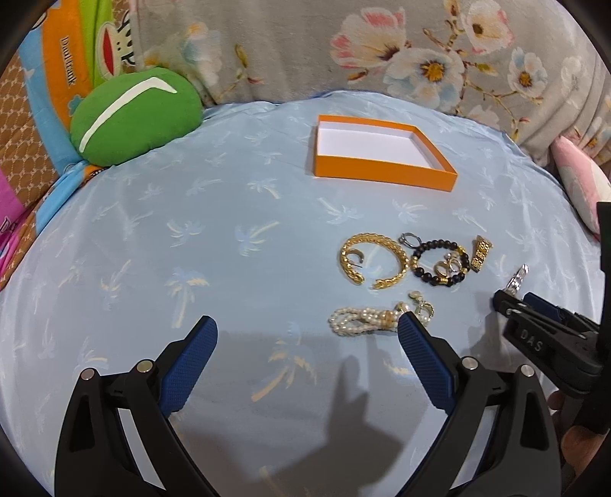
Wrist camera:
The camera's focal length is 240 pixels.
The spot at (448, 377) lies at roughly 6.1 centimetres from the camera.
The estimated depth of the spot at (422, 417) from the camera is 10.7 centimetres.
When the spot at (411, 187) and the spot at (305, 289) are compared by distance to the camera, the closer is the spot at (305, 289).
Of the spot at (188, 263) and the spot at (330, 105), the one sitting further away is the spot at (330, 105).
